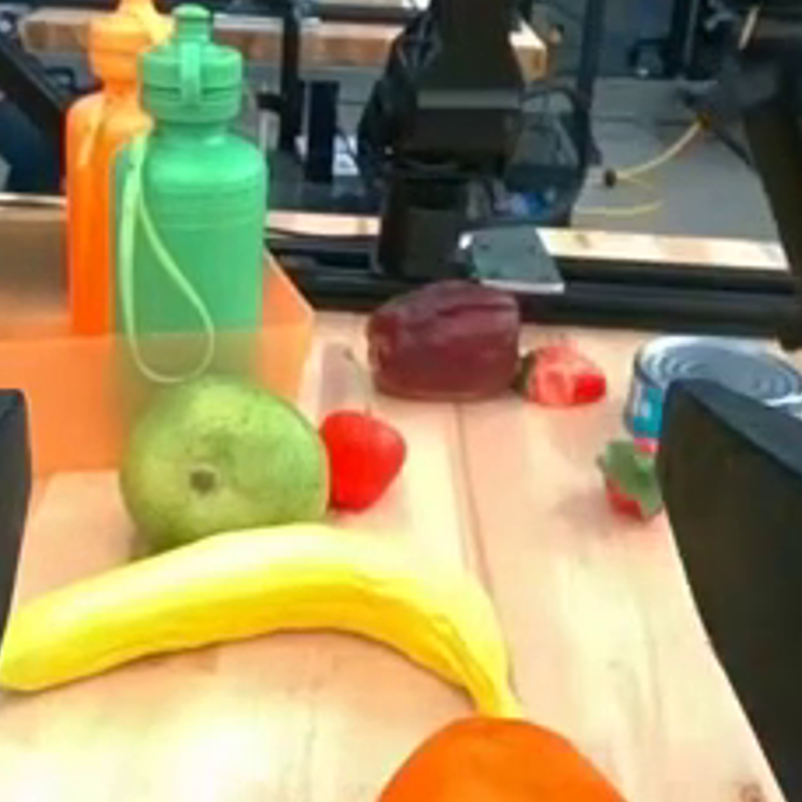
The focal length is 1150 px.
Exchanging the banana with the strawberry seen at (x=365, y=450), does the strawberry seen at (x=365, y=450) travel toward the image's right or left side?
Left.
If a divider is placed between the strawberry seen at (x=365, y=450) and the banana, on which side of it in the image does the banana end up, right or left?
Left.
Would a gripper nudging the green pear-like fruit seen at (x=225, y=471) straight to the image's vertical midline push it right or left?
Right.
